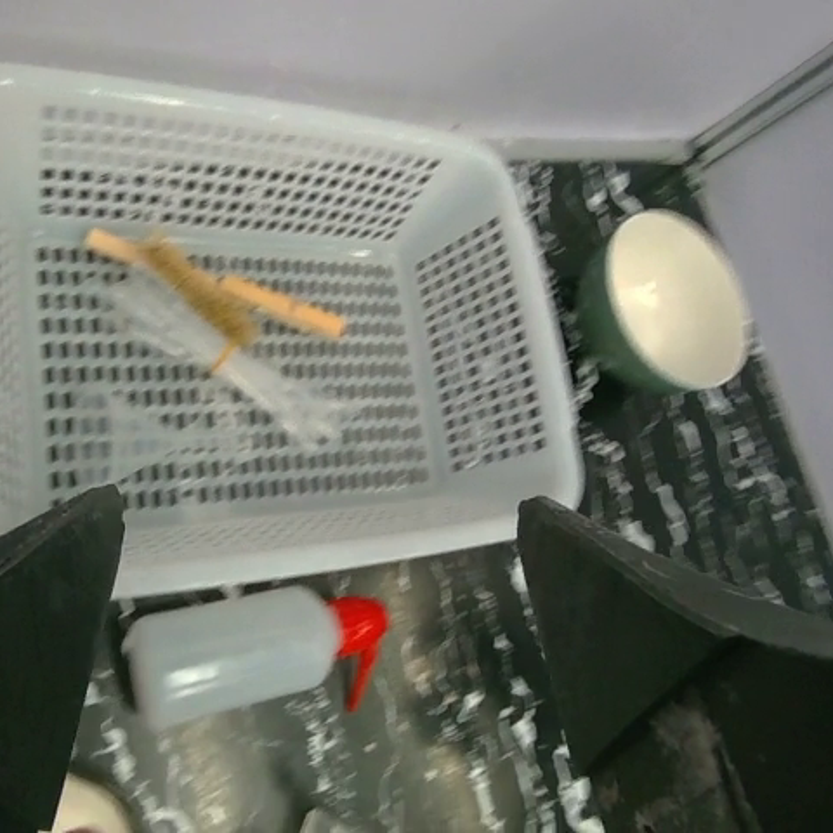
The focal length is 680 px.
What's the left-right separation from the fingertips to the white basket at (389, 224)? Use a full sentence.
The left/right gap between the gripper fingers and the white basket measures 4.2 cm right.
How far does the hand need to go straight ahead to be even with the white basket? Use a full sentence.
The axial distance from the jaws to the white basket is 35.2 cm.
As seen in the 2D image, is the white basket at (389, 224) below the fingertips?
No.
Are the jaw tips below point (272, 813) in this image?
No.
